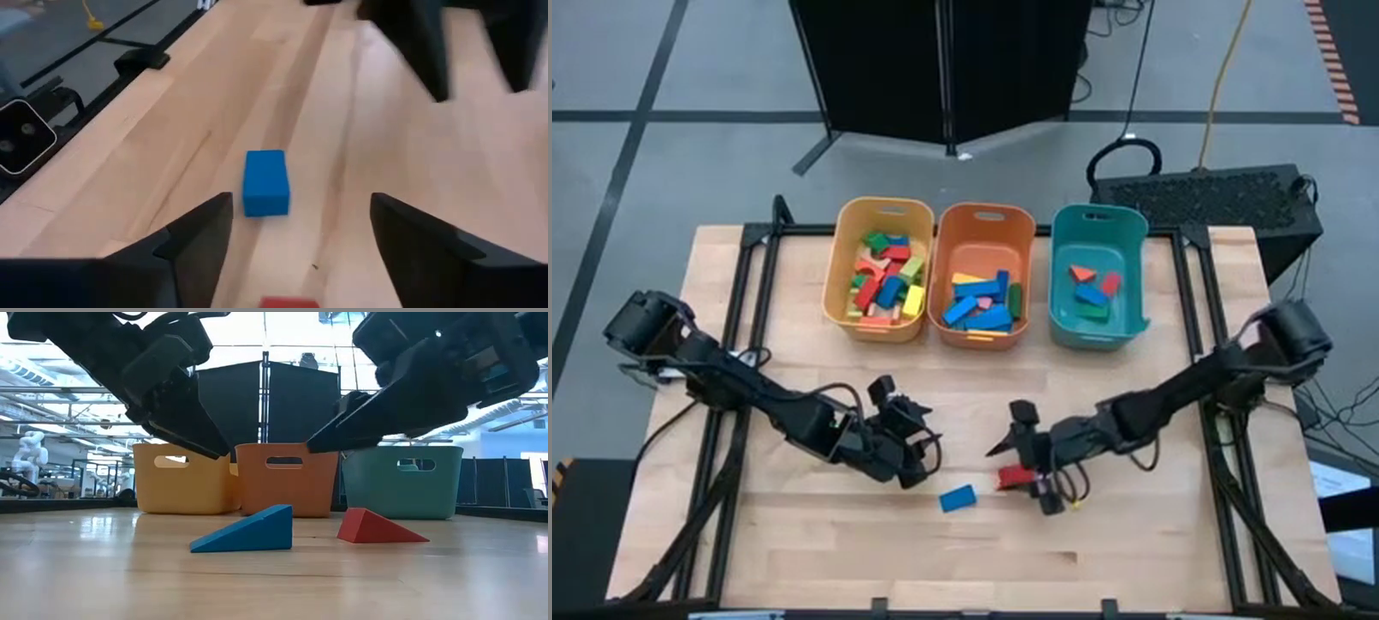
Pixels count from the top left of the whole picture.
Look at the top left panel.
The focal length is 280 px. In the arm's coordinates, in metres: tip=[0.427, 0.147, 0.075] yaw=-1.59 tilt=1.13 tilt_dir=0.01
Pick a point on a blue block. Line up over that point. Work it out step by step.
Blue block: pixel (266, 181)
Going straight down, the gripper lands at: (301, 275)
Gap right in the image: about -0.019 m
Gap up in the image: about 0.052 m
Image right, in the arm's axes = (cos(yaw), sin(yaw)) = (cos(-1.59), sin(-1.59)) = (-0.019, -1.000)
Image up, in the arm's axes = (-sin(yaw), cos(yaw)) = (1.000, -0.019)
Move = gap right * image right + gap up * image up = -0.019 * (-0.019, -1.000) + 0.052 * (1.000, -0.019) = (0.052, 0.018) m
Goal = tip + move = (0.427, 0.147) + (0.052, 0.018) = (0.479, 0.165) m
Length of the move = sqrt(0.052^2 + 0.018^2) = 0.055 m
Lined up before the move (within 0.02 m)? 0.055 >= 0.02, so no
